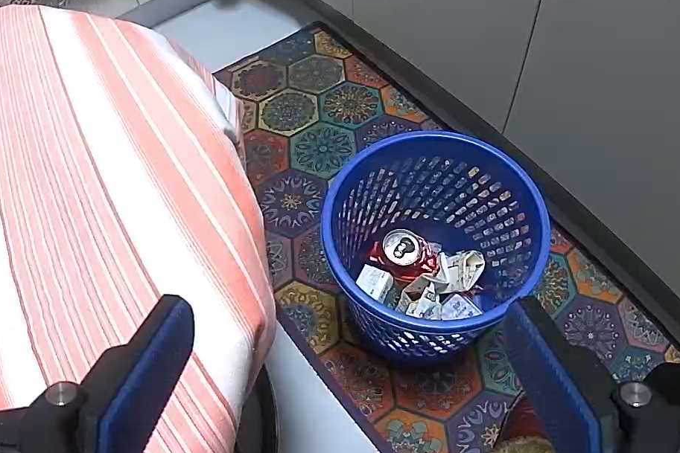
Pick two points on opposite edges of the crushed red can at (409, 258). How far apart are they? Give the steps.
True size ≈ 9.4 cm
Endpoints: (381, 240), (434, 274)
Apparent size = √((434 - 381)² + (274 - 240)²) = 63 px
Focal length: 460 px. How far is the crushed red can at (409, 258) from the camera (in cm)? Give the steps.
Distance = focal length · true size / apparent size = 460 · 9.4 / 63 = 68.6 cm
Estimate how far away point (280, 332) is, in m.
0.702
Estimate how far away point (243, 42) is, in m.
1.089
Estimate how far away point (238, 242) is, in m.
0.246
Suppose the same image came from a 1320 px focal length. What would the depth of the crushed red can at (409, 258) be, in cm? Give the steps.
Distance = focal length · true size / apparent size = 1320 · 9.4 / 63 = 197.0 cm
